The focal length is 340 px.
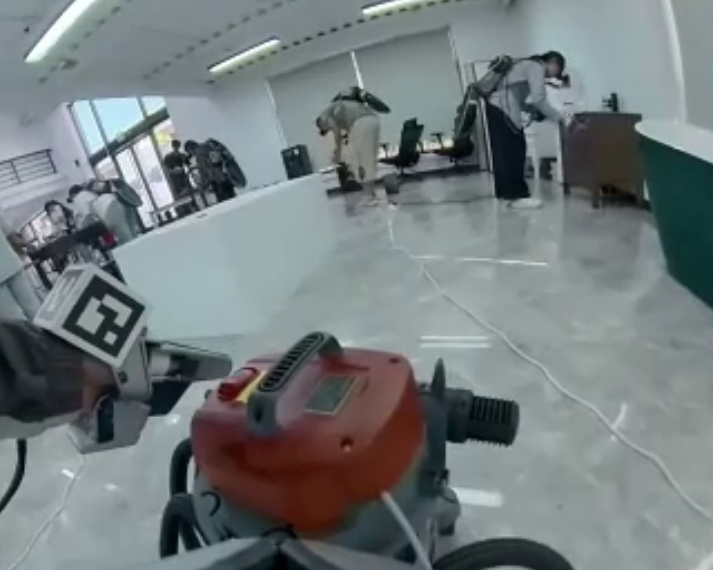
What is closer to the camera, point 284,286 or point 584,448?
point 584,448

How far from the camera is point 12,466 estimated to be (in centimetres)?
79.4

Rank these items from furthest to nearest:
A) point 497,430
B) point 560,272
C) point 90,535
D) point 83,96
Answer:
point 83,96 → point 560,272 → point 90,535 → point 497,430

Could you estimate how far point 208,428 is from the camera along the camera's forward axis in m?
0.314

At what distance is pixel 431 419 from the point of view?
1.048 ft

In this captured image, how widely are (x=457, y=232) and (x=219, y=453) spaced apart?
2406 mm

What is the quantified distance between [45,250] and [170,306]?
249.3cm

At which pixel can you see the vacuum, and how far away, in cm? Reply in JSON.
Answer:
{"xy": [315, 419], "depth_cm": 28.1}

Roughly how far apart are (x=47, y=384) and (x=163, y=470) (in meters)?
0.826

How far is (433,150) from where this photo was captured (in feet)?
20.594

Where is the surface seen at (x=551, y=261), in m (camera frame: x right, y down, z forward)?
(1.005, -0.152, 1.716)

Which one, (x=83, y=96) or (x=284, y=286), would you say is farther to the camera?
(x=83, y=96)

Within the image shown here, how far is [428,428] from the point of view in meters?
0.317

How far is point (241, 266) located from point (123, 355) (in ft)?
4.180

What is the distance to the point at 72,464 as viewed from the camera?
79.9 cm

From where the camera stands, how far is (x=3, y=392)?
13.9cm

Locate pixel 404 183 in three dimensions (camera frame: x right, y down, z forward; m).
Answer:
(0.815, -1.698, 5.817)

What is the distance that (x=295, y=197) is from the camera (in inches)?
80.48
